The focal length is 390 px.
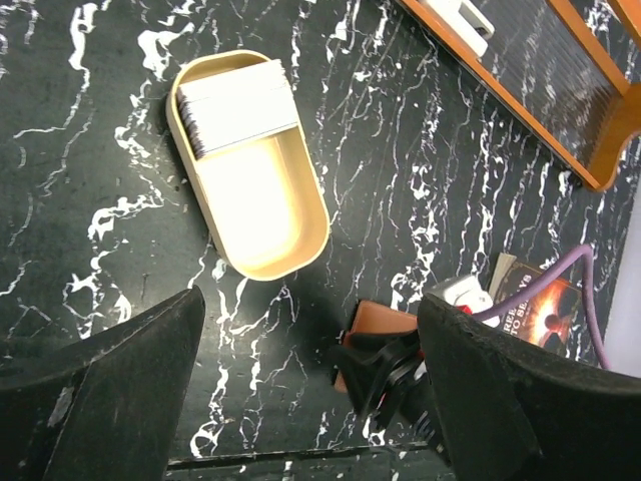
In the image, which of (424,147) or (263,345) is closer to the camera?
(263,345)

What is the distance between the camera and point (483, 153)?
52.2 cm

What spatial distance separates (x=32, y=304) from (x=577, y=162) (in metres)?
0.69

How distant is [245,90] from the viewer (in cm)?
30.1

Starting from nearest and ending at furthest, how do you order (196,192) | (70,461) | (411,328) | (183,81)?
(70,461)
(183,81)
(196,192)
(411,328)

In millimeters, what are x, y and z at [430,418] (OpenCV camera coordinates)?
(93, 140, 312)

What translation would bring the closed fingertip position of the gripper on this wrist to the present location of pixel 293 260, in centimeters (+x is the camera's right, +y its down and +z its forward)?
(-1.6, -0.3, 22.3)

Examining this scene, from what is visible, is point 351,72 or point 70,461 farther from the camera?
point 351,72

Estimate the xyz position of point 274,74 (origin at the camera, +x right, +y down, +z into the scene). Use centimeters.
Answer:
(-3.0, -13.4, 31.1)

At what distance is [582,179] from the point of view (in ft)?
2.04

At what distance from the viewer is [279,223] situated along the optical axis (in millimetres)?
387

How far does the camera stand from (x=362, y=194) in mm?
436

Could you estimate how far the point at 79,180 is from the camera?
307 millimetres

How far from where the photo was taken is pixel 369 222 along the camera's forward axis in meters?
0.44

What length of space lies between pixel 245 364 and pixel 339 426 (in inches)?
5.80

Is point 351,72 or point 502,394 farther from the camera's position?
point 351,72

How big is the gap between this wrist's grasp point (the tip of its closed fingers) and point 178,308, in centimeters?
4.9

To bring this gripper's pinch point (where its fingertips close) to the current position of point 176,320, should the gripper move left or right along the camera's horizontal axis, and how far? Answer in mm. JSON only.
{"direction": "left", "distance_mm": 40}

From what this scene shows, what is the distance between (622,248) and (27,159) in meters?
0.91

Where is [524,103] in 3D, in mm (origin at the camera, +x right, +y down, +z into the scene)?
(298, -197, 550)

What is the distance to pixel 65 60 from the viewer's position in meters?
0.29

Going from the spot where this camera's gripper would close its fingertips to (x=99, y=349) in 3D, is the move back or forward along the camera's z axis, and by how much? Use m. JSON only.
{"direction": "back", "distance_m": 0.065}

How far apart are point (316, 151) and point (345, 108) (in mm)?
57

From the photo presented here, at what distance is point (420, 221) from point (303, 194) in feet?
0.57

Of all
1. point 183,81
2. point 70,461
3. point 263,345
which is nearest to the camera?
point 70,461

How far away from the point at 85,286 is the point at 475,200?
0.46 meters

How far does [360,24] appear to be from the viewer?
1.351 ft
